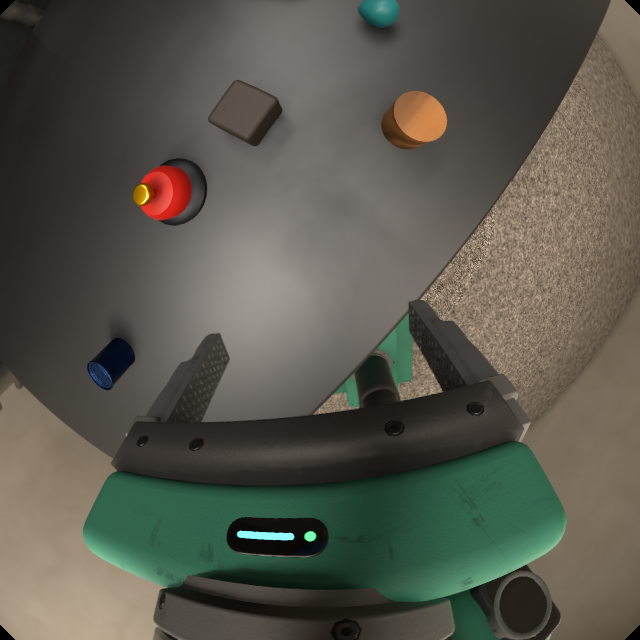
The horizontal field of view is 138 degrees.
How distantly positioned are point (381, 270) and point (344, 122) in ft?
0.653

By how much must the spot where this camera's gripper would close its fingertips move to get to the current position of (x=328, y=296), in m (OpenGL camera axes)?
(0.015, 0.039, -0.209)

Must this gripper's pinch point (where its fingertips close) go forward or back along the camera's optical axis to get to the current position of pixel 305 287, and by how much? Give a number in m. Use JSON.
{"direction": "forward", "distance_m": 0.203}

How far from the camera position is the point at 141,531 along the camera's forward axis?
1.38 inches

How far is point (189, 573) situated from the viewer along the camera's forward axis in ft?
0.093

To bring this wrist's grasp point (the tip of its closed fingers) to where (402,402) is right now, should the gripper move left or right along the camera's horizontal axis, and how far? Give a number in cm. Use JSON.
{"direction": "right", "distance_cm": 2.4}

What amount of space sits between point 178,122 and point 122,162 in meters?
0.106

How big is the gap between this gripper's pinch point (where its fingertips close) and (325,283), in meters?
0.208

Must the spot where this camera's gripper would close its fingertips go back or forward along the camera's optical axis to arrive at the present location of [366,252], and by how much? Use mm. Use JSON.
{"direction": "forward", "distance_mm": 181}

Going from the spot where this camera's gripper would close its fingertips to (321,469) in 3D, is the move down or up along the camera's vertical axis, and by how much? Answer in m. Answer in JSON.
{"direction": "down", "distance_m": 0.024}

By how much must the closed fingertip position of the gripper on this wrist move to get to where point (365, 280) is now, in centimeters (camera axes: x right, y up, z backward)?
(6.5, 6.0, -19.8)

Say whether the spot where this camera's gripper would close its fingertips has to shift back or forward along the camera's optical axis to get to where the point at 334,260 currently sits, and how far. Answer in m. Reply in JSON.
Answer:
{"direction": "forward", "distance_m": 0.186}

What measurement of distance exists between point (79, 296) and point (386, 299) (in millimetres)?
545

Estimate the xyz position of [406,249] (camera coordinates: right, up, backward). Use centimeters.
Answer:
(11.4, 9.3, -33.1)

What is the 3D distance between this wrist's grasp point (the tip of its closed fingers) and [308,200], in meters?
0.216

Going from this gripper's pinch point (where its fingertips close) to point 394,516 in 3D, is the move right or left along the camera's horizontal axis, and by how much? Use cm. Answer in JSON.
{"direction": "right", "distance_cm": 1.7}

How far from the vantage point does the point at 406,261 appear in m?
0.338

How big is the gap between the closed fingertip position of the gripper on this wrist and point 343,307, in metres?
0.220

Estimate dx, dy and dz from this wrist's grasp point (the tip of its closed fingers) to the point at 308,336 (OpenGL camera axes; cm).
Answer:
(-1.3, -1.7, -23.7)

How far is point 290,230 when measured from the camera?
12.62 inches
